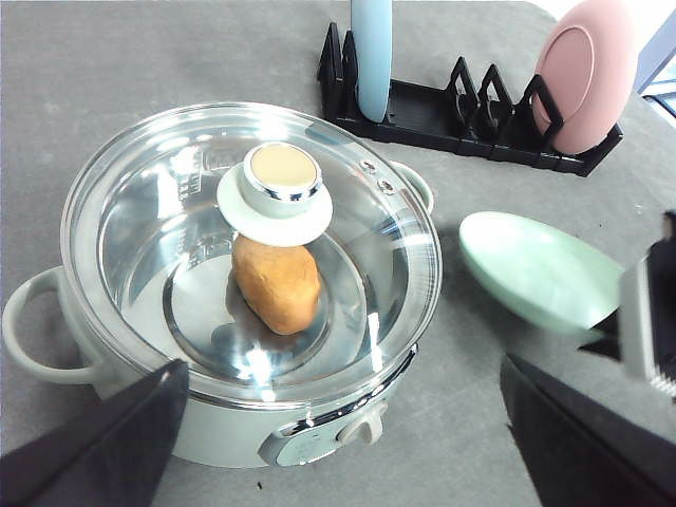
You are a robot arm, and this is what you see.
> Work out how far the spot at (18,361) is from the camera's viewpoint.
It's 249 millimeters away.
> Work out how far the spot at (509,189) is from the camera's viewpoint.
It's 656 millimeters away.
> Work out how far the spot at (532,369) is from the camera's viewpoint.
It's 116 millimeters away.
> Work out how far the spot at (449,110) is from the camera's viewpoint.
It's 697 millimeters away.
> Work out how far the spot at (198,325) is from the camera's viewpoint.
It's 380 millimeters away.
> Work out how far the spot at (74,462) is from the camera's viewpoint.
It's 79 millimeters away.
